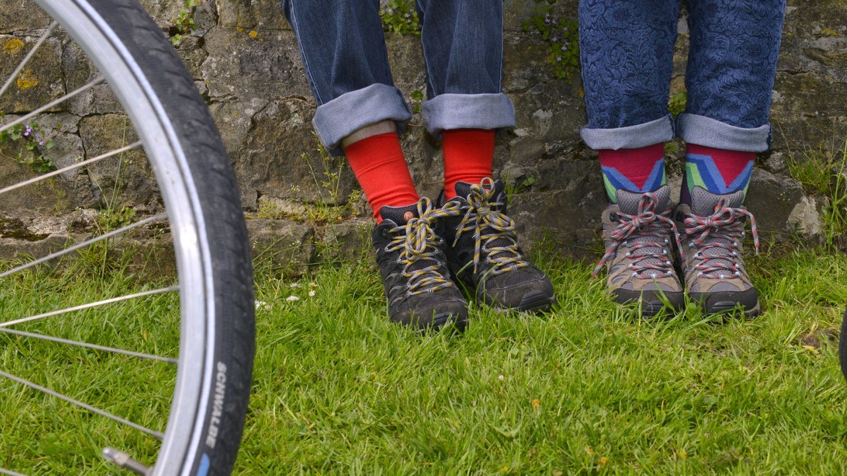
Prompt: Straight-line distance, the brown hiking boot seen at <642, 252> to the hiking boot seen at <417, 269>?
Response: 0.37 metres

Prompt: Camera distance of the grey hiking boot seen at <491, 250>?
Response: 1.58 metres

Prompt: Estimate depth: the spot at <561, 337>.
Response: 1.48 metres

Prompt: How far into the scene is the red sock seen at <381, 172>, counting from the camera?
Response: 1.58 metres

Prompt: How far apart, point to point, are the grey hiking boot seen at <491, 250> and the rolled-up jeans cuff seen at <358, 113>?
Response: 0.31 metres

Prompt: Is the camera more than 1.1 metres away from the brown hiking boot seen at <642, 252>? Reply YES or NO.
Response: YES

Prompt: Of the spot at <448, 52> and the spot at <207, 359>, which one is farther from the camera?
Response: the spot at <448, 52>

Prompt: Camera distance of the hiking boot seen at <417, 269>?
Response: 1.54 metres

